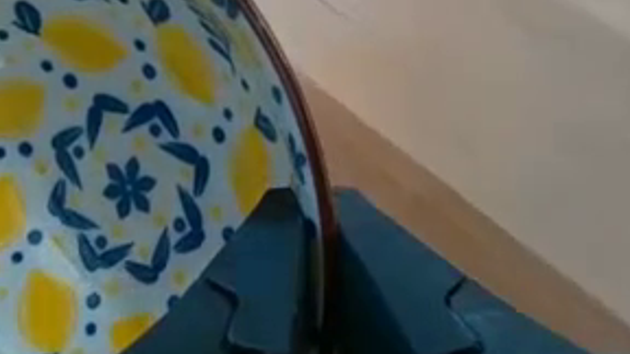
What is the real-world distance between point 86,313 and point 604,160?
109 millimetres

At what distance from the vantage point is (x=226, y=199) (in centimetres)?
13.8

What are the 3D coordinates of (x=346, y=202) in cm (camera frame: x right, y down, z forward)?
(0.4, 0.3, 10.2)

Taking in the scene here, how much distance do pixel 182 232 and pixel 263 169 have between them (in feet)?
0.084

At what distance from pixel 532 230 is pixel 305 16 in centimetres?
6.6

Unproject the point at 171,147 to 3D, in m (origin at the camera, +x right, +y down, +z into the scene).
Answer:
(-0.029, -0.006, 0.141)

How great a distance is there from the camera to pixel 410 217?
15.2 cm

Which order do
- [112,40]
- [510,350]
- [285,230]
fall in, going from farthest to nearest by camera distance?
1. [112,40]
2. [285,230]
3. [510,350]

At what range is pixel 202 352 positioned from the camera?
61 millimetres

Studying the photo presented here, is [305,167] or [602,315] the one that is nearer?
[305,167]

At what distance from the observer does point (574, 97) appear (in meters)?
0.142

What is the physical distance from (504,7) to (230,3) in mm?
72

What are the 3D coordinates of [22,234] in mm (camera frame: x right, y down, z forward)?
(-64, 13, 152)

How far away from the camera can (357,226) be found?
9.2 cm

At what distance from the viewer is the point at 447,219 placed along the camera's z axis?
0.150 meters

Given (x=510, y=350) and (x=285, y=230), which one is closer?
(x=510, y=350)

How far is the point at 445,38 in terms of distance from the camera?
0.149 m

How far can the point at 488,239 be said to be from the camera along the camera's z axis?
0.483 feet

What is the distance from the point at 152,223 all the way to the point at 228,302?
81 mm

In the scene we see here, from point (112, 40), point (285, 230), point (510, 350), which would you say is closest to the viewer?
point (510, 350)

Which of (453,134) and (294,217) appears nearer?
(294,217)

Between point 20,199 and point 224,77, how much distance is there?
0.190ft

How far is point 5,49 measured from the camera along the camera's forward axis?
13.8cm
